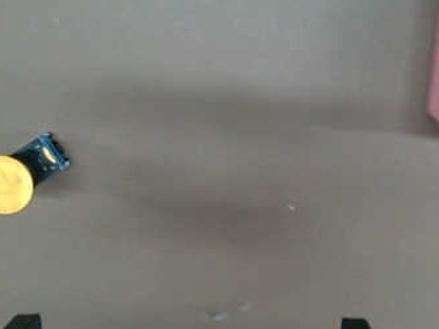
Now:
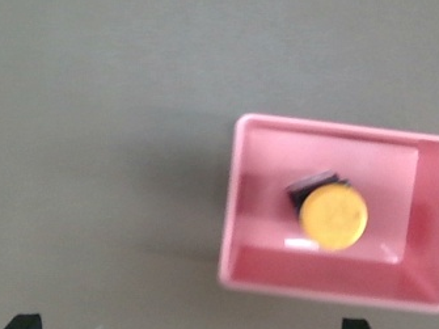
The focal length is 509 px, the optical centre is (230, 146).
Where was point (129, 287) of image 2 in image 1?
[322, 165]
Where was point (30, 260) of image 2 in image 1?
[223, 146]
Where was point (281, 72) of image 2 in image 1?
out of view
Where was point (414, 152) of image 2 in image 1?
out of view
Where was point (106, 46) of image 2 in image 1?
out of view
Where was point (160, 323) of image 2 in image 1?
[354, 197]
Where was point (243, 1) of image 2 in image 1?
out of view
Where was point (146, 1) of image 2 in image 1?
out of view
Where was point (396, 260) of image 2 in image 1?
out of view
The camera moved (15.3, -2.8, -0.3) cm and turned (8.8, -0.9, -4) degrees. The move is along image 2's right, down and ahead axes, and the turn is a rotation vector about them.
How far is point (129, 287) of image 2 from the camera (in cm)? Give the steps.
In image 1: (322, 165)
Lens distortion: small
With the camera's turn undone = (322, 165) rotated by (-8.8, 0.9, 4) degrees = (328, 251)
Parallax in x = 328 - 129 = 199 px
Pixels from centre = 328 - 230 = 98 px
Depth = (focal length * move right - pixels from centre * move ahead) / parallax = (509 * 15.3 - 98 * (-0.3)) / 199 = (7787.7 - (-29.4)) / 199 = 7817.1 / 199 = 39.3 cm
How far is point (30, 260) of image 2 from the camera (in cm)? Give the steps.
In image 1: (223, 146)
Lens distortion: small
With the camera's turn undone = (223, 146) rotated by (-8.8, 0.9, 4) degrees = (228, 225)
Parallax in x = 228 - 30 = 198 px
Pixels from centre = 228 - 230 = -2 px
Depth = (focal length * move right - pixels from centre * move ahead) / parallax = (509 * 15.3 - (-2) * (-0.3)) / 198 = (7787.7 - 0.6) / 198 = 7787.1 / 198 = 39.3 cm
